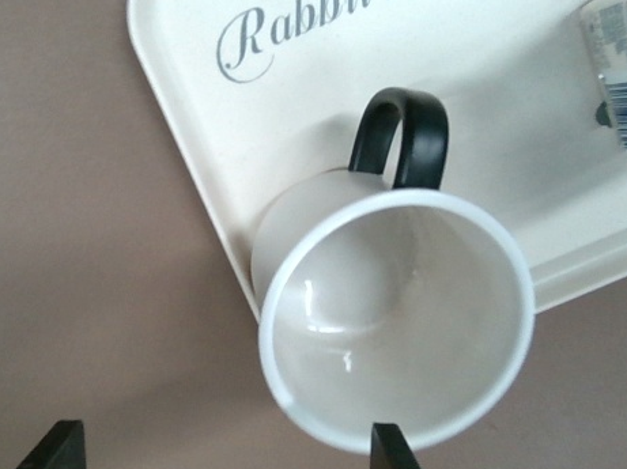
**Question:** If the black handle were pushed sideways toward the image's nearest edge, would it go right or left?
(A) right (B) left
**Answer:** A

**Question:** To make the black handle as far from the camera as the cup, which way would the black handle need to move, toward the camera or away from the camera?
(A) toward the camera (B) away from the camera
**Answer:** B

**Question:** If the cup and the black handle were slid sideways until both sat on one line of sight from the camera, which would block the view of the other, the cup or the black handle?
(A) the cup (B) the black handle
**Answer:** B

